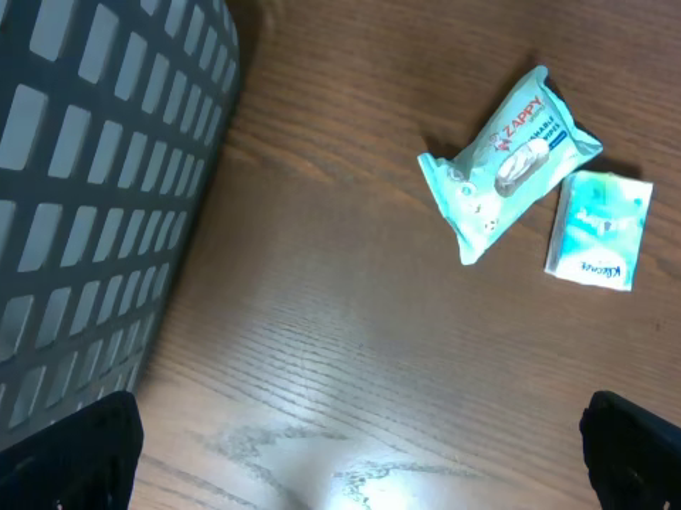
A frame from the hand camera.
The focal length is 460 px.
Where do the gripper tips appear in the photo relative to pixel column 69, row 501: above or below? above
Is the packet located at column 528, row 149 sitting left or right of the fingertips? right
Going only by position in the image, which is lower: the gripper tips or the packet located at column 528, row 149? the gripper tips
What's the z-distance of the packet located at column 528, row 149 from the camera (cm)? ~30 cm
